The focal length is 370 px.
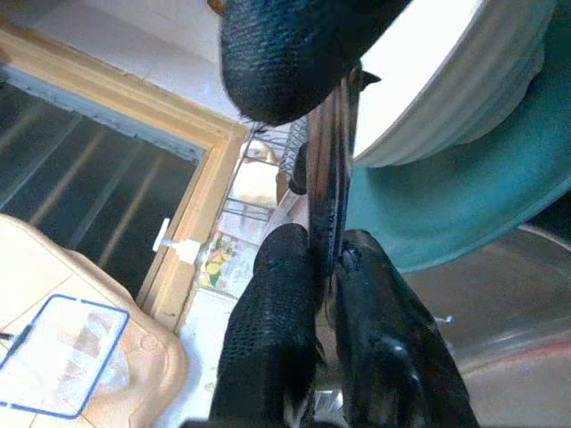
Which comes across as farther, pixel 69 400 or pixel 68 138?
pixel 68 138

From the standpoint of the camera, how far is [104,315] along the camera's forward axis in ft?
1.434

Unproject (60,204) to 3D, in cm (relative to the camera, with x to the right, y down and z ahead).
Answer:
(-39.2, -2.0, 61.4)

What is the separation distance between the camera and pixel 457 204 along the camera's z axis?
189 mm

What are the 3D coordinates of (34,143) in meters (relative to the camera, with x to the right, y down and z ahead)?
(-0.471, -0.136, 0.662)

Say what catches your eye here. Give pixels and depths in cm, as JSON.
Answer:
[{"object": "thin metal utensil", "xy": [331, 160], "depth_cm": 7.7}]

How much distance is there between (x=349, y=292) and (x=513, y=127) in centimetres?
15.5

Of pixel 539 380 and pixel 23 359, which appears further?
pixel 23 359

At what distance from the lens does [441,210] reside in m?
0.197

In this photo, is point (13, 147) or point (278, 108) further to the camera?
point (13, 147)

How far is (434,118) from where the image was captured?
0.486 ft

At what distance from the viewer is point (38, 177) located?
2.061ft

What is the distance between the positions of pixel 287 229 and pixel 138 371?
43.2cm

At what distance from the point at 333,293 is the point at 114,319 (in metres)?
0.432

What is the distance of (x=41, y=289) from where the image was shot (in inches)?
18.39

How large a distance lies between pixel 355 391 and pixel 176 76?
83.5cm

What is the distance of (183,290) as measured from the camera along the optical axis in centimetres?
53.4

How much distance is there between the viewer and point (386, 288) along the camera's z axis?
0.070 m
